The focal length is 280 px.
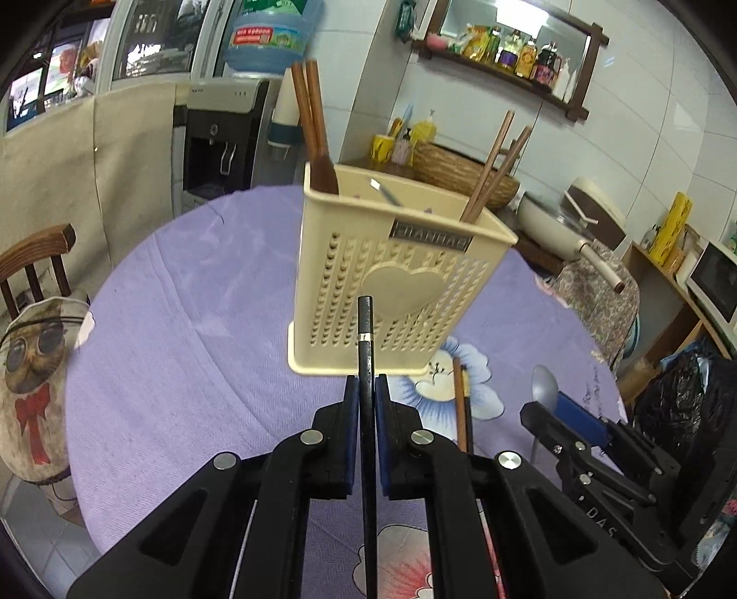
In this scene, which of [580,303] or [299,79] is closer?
[299,79]

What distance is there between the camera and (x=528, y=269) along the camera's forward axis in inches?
20.93

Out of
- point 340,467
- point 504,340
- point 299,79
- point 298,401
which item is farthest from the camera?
point 504,340

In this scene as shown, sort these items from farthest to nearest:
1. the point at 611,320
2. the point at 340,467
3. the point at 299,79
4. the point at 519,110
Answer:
the point at 519,110 > the point at 611,320 > the point at 299,79 > the point at 340,467

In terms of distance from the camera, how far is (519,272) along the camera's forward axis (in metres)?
0.508

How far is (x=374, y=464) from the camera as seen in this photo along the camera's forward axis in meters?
0.112

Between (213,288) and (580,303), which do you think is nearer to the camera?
(213,288)

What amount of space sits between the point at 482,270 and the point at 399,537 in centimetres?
19.8

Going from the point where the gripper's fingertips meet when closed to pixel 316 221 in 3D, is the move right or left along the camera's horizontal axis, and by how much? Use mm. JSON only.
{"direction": "left", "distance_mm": 27}

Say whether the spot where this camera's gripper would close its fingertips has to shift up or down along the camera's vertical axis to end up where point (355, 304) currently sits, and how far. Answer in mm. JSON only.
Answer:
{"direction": "up", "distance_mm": 39}

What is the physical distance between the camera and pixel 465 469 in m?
0.061

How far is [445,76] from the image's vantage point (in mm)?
860

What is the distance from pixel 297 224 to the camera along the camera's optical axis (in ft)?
1.374

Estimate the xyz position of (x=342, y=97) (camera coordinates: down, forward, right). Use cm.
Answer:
(-69.3, 72.8, -8.3)

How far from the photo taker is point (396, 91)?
946mm

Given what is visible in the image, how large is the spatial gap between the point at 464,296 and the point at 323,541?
20.0cm

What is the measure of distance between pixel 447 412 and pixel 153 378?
0.262 meters

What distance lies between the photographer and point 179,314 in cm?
23.6

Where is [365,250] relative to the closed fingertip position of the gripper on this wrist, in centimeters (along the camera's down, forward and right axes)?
(-6.9, 2.9, -0.1)

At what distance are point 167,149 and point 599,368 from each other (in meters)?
1.281

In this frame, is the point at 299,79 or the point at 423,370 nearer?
the point at 299,79

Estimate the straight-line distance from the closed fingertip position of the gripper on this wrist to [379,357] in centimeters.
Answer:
11.0

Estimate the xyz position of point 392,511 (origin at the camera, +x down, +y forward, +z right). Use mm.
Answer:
(142, 164, 17)

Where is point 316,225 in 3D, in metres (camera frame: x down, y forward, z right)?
(-0.045, 0.143, -0.027)

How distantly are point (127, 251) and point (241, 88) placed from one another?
0.641 meters

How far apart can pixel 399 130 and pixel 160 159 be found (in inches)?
36.68

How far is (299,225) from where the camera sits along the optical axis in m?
0.418
